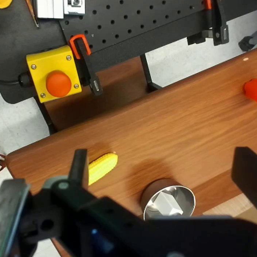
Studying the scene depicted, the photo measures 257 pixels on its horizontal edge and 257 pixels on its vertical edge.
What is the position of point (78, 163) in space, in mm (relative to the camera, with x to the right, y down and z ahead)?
(-26, 18, 135)

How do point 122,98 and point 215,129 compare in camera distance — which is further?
point 122,98

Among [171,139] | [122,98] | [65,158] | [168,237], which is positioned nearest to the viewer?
[168,237]

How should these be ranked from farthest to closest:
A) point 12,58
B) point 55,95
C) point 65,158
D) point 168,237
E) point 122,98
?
1. point 122,98
2. point 65,158
3. point 12,58
4. point 55,95
5. point 168,237

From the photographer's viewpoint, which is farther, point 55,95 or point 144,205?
point 144,205

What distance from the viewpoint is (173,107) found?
55.3 centimetres

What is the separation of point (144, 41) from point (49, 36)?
178 millimetres

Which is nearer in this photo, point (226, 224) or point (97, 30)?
point (226, 224)

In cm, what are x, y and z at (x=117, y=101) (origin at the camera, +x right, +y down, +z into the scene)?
(-3.4, -8.0, 79.5)

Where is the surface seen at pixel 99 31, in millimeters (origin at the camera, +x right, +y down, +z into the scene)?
(-52, -173, 474)

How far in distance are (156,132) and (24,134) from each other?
2.821 feet

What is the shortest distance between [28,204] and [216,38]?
0.55 meters

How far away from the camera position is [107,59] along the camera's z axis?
500 millimetres

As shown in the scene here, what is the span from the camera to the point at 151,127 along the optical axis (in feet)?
1.80

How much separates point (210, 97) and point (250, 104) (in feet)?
0.41

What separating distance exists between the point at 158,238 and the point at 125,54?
0.47m

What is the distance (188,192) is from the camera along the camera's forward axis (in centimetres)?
60.7

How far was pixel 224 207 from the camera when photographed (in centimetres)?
74.4

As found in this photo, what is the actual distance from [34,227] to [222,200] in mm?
700

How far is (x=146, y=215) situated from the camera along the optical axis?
62.2 centimetres

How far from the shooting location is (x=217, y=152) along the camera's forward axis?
65.2 centimetres

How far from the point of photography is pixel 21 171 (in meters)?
0.48

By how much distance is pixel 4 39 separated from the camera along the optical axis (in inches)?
17.01
